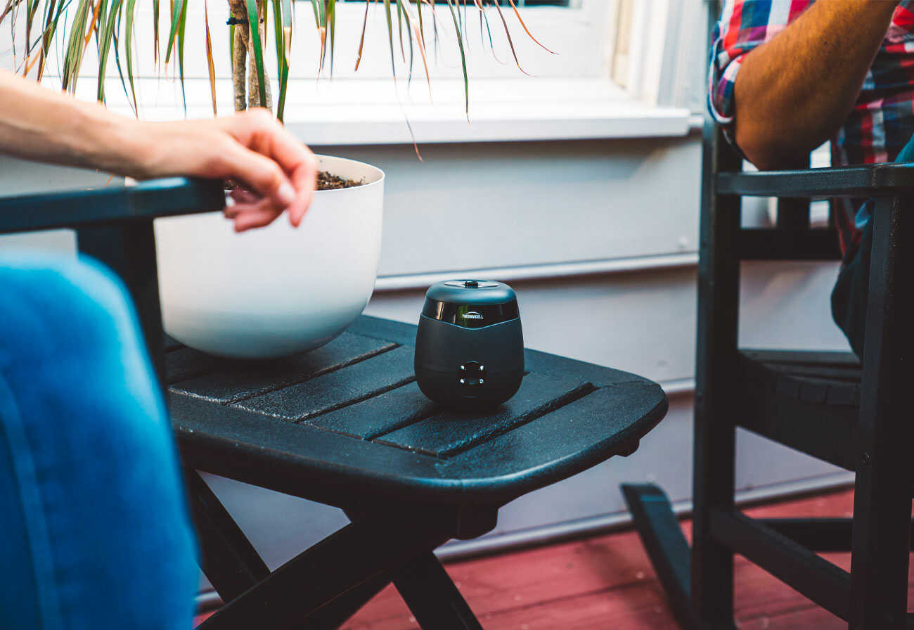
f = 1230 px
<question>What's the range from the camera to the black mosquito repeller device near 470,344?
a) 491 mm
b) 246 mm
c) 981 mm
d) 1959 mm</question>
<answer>c</answer>
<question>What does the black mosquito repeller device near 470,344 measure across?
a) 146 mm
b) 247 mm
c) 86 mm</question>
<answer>c</answer>
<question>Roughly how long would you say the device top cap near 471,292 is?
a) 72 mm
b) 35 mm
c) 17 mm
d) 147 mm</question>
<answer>a</answer>
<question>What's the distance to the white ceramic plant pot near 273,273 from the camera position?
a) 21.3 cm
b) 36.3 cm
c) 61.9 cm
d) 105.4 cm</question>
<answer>d</answer>
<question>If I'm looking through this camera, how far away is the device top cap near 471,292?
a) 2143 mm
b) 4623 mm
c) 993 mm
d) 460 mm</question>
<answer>c</answer>
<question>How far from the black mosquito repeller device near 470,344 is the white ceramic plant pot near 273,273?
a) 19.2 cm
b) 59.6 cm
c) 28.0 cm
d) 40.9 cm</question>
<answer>a</answer>
